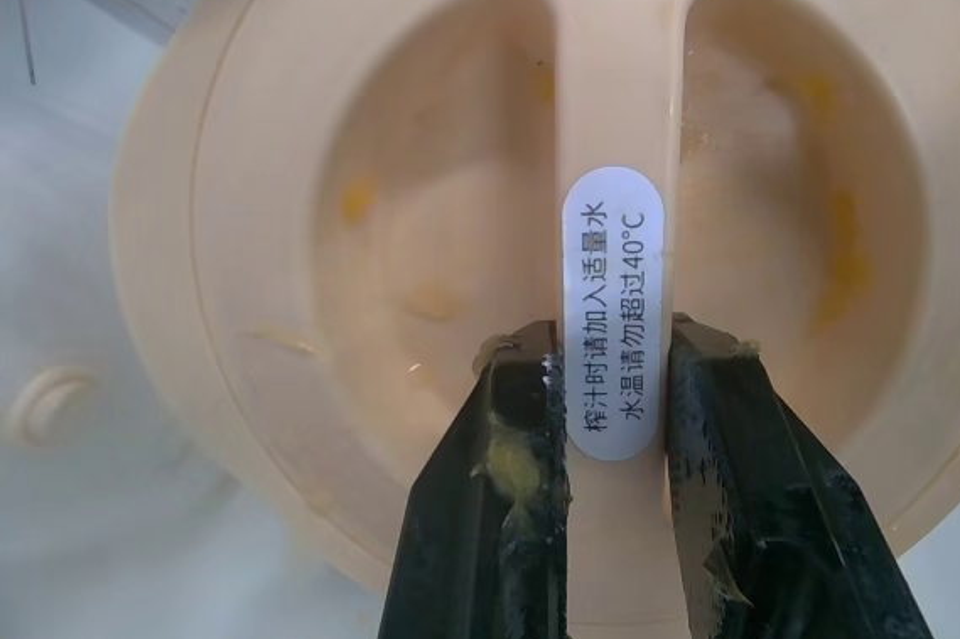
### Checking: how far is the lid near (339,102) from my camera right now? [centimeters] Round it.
9 centimeters

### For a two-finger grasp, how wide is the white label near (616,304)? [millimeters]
13 millimeters

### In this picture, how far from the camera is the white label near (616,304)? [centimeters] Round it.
9 centimeters

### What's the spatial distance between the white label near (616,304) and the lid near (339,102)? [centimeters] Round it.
5 centimeters

